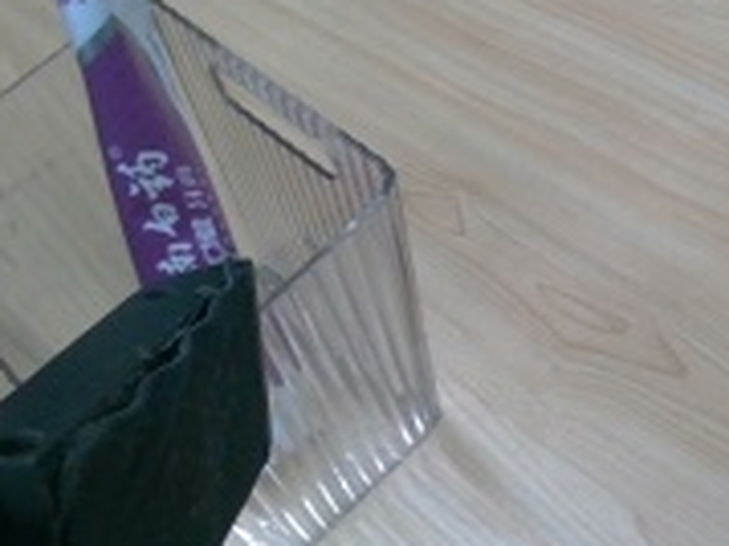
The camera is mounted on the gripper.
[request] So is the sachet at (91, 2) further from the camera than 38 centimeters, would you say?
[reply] no
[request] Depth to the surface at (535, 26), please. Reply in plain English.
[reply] In camera coordinates, the surface at (535, 26) has a depth of 39.5 centimeters.
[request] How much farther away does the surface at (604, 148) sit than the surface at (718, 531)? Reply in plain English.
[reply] The surface at (604, 148) sits deeper in the scene than the surface at (718, 531), by 9.6 centimeters.
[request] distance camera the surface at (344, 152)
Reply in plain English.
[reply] The estimated depth of the surface at (344, 152) from the camera is 21.3 centimeters.
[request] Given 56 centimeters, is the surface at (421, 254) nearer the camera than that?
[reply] yes
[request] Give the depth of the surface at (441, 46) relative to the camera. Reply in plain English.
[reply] The distance between the camera and the surface at (441, 46) comes out to 40.0 centimeters.
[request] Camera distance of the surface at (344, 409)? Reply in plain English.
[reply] The surface at (344, 409) is at a depth of 23.9 centimeters.
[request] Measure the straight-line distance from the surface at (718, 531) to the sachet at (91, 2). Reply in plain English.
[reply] Measured in 3D, the distance from the surface at (718, 531) to the sachet at (91, 2) is 21.9 centimeters.
